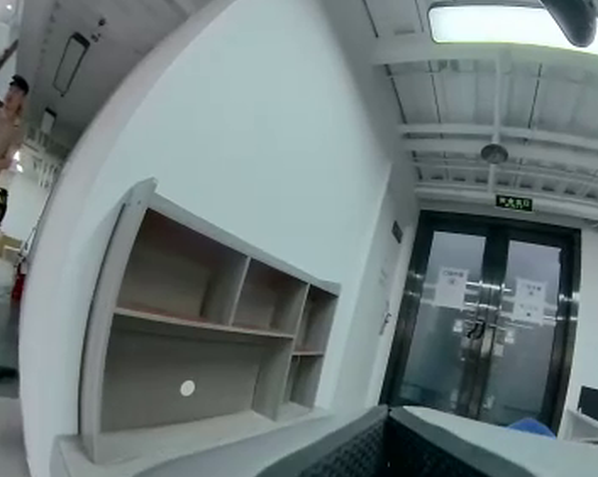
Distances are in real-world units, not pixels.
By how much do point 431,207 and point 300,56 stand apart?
225.8 centimetres

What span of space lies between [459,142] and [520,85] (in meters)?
0.661

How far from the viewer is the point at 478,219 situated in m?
2.415

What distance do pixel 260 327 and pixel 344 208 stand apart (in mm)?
790

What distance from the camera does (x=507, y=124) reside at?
1506 millimetres

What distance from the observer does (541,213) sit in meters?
2.001

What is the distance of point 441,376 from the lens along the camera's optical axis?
2.073m

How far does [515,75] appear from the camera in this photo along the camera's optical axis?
3.845 feet

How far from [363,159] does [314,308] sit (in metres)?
0.940

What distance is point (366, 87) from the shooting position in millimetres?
1466

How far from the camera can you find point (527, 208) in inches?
62.10

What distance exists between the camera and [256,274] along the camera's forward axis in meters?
0.960

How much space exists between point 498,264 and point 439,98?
1.803 m

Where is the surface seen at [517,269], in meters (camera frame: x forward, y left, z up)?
(2.015, -2.253, -0.253)

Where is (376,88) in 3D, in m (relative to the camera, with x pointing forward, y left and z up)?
(1.573, -0.449, 1.011)

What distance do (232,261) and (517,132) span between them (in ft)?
6.618

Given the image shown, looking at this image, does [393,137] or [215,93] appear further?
[393,137]

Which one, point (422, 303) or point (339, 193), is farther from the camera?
point (422, 303)

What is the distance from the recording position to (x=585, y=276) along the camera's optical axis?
149.5 centimetres

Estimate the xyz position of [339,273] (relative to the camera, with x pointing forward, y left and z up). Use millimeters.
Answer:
(1430, -223, -193)

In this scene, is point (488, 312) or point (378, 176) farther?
point (488, 312)

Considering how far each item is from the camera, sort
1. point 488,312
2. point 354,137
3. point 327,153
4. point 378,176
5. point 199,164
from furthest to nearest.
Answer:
point 488,312, point 378,176, point 354,137, point 327,153, point 199,164

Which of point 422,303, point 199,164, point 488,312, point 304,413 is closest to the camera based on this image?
point 199,164
